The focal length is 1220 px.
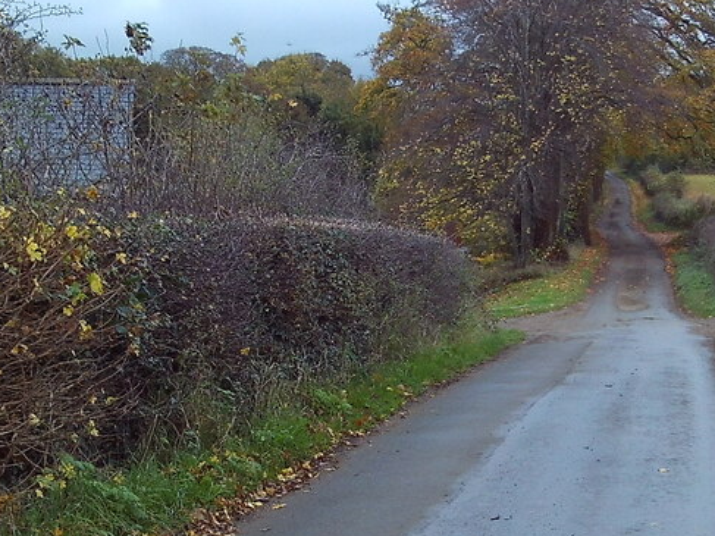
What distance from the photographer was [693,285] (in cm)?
4080

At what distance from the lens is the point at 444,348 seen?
19.0 metres

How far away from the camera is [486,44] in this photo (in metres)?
42.2

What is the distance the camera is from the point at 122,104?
541 inches

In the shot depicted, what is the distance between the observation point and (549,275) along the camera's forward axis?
145ft

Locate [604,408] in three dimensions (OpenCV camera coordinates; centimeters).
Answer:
(288, 164, 1398)

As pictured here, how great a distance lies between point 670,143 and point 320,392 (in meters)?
38.1

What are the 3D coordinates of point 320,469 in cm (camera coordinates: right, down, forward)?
(-32, 179, 1080)

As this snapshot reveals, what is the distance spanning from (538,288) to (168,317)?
3178 cm

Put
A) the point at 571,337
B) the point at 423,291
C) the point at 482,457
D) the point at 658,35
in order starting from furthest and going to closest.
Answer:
the point at 658,35
the point at 571,337
the point at 423,291
the point at 482,457

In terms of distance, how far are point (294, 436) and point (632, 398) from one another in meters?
5.52

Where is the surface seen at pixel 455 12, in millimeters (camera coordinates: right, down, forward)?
(3363, -8658, 41688)

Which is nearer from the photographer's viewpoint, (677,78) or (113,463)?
(113,463)

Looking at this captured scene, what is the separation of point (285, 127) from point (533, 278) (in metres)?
18.3

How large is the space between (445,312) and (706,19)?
31.6 m

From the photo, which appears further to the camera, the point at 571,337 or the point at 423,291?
the point at 571,337

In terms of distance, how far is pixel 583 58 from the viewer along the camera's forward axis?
42492 mm

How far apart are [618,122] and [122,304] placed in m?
37.0

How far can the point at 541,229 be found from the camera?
4848 cm

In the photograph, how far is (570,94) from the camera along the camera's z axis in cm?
4168

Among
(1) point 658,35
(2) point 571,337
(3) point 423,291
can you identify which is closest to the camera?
(3) point 423,291

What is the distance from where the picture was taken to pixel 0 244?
7.15 m

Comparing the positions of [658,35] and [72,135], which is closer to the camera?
[72,135]
